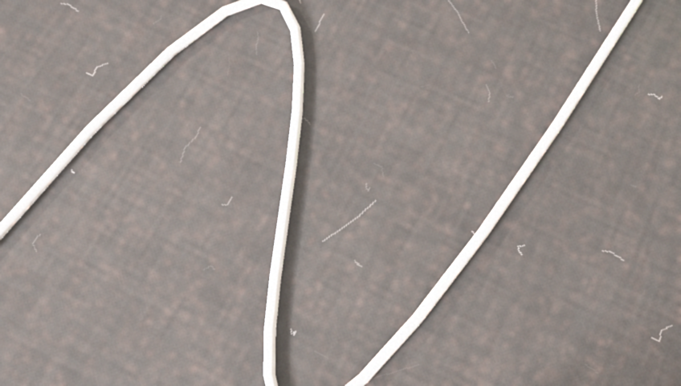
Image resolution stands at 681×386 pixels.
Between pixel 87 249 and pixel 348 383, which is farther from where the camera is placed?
pixel 87 249

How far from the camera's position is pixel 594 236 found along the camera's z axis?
1.069 feet

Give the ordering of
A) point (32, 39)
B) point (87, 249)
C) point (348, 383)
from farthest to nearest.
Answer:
point (32, 39) > point (87, 249) > point (348, 383)

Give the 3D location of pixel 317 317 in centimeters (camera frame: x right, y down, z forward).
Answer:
(-0.9, 4.8, 31.2)

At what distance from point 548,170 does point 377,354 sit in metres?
0.10

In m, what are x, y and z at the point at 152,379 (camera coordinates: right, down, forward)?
(-0.070, 0.070, 0.303)

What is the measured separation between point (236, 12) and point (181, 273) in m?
0.12

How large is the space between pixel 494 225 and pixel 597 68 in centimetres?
8.6

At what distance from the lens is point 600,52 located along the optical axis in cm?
35.1

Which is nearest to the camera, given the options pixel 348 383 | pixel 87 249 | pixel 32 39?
pixel 348 383

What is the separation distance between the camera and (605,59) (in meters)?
0.35

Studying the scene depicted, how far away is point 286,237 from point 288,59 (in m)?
0.08

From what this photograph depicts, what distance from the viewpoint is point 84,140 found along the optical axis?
33.3cm

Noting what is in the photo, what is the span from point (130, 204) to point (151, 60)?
66mm

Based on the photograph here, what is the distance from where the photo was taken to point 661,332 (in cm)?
31.2

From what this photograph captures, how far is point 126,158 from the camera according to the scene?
1.097 feet

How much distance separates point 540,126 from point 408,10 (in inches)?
3.10

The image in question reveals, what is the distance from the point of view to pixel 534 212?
329 millimetres

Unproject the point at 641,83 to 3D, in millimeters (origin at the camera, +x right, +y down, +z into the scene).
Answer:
(131, -48, 351)

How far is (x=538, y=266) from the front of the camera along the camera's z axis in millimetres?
321

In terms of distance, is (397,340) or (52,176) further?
(52,176)

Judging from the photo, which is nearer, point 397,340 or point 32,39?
point 397,340

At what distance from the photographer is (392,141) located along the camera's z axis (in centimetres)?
33.9
